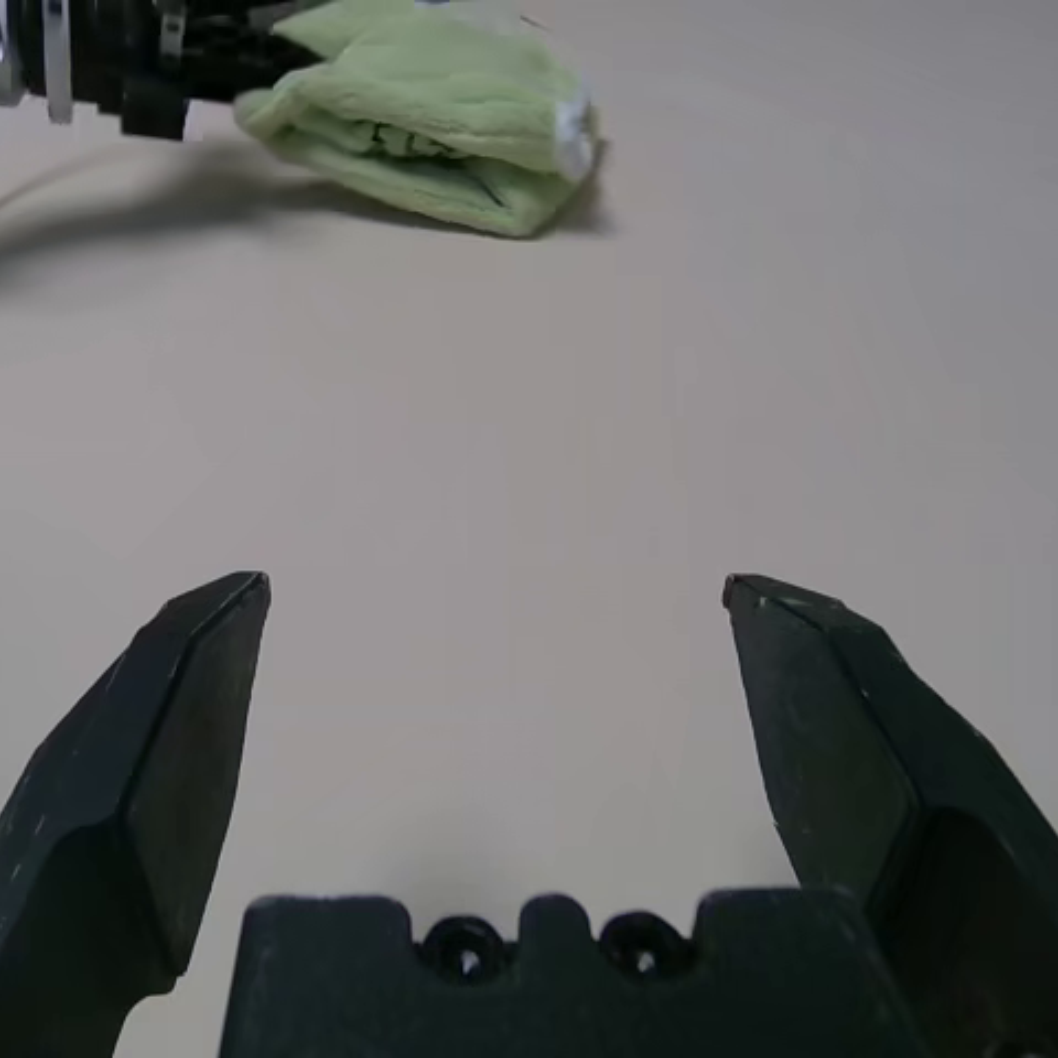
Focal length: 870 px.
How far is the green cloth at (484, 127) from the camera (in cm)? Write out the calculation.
Real span ~ 12.6 cm
Opposite edges: (320, 64), (591, 168)
Span in the image = sqrt((591 - 320)**2 + (168 - 64)**2) = 290 px
Depth = focal length * real span / span in the image = 870 * 12.6 / 290 = 37.8 cm
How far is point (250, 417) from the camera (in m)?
0.286
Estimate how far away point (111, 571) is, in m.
0.240
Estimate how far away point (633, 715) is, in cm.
20.0
